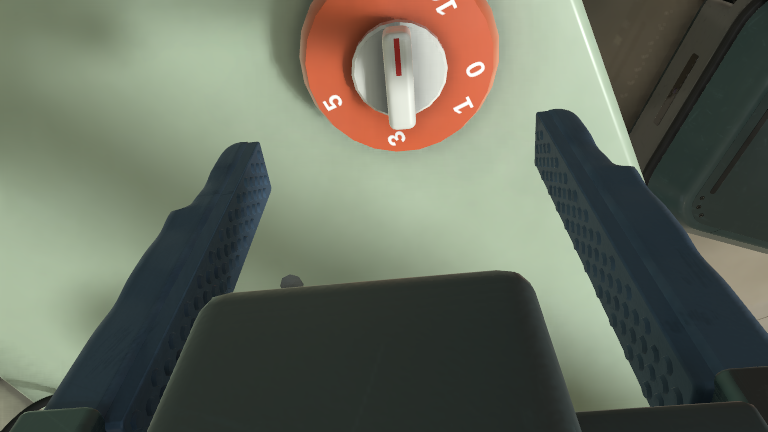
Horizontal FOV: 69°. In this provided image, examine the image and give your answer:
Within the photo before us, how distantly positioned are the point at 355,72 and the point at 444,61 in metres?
0.037

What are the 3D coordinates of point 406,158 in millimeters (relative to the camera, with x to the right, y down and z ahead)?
(12, -30, 293)

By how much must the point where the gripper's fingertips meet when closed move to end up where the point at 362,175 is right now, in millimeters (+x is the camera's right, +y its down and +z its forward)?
(-16, -2, 131)

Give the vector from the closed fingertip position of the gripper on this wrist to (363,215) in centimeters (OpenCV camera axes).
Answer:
(-1.6, 1.9, 14.5)

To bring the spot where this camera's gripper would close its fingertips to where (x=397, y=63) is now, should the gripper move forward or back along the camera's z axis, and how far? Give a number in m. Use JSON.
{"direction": "forward", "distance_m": 0.044}

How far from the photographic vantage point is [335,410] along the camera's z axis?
3.9 cm

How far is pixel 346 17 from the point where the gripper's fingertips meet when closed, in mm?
87

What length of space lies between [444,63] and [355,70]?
0.037 metres

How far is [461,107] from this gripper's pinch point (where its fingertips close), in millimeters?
88

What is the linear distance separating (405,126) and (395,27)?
3.8cm

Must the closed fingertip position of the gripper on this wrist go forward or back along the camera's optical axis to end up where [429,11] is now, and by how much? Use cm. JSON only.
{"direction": "forward", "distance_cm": 5.7}

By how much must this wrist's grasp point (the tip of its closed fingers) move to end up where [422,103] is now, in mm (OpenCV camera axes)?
(12, -29, 69)

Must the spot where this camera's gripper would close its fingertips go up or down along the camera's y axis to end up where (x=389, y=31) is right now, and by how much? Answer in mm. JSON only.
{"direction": "up", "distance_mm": 50}

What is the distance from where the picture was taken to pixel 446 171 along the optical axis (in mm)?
297

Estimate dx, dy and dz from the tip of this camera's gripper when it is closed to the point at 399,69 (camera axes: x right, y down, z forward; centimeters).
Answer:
(0.2, -3.7, 4.5)

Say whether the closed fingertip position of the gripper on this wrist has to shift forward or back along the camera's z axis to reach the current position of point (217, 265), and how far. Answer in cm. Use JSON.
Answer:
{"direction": "back", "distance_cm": 4.3}

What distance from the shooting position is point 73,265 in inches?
13.18

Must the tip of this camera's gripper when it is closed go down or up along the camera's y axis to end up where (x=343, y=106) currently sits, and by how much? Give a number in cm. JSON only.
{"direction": "up", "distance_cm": 2.9}

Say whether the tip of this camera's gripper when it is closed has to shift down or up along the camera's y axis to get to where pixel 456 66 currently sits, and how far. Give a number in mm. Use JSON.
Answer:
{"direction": "up", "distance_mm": 44}

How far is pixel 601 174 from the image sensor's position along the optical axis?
124mm
